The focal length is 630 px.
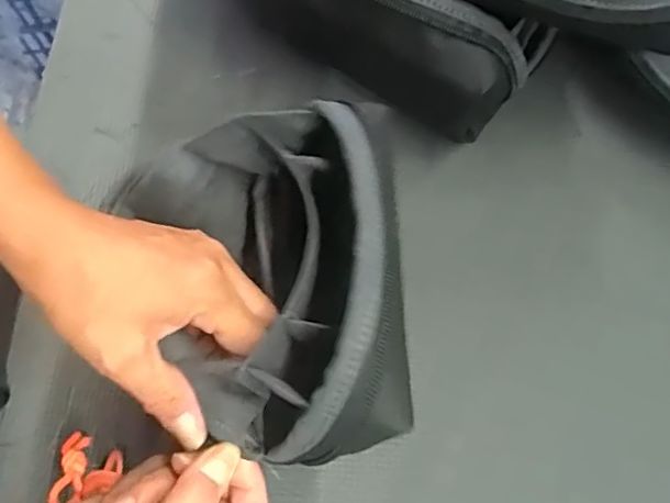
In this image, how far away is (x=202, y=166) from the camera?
0.321 metres

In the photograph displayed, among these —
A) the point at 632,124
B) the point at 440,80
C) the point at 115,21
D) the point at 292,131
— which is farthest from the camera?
the point at 115,21

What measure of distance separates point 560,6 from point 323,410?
21.4 cm

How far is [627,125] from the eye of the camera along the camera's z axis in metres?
0.420

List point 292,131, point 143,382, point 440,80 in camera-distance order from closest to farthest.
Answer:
point 143,382 → point 292,131 → point 440,80

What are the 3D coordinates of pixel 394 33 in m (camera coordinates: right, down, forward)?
(0.032, -0.116, 0.333)

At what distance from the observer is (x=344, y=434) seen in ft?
0.798

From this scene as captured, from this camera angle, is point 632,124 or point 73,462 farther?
point 632,124

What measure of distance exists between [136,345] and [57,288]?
0.121 feet

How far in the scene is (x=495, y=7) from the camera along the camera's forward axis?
31.7 cm

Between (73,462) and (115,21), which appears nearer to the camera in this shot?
(73,462)

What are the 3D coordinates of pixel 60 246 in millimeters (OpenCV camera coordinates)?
(-104, -2, 238)

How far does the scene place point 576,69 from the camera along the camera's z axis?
421mm

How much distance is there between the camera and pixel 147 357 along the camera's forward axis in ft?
0.821

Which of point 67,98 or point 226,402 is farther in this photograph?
point 67,98

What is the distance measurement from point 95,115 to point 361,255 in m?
0.284

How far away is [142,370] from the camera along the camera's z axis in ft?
0.814

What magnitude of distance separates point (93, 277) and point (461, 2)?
0.223 meters

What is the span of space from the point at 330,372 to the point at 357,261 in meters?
0.042

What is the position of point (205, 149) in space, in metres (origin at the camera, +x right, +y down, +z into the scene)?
(-0.066, -0.052, 0.319)

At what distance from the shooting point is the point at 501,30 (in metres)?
0.329

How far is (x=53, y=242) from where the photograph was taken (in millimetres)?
238
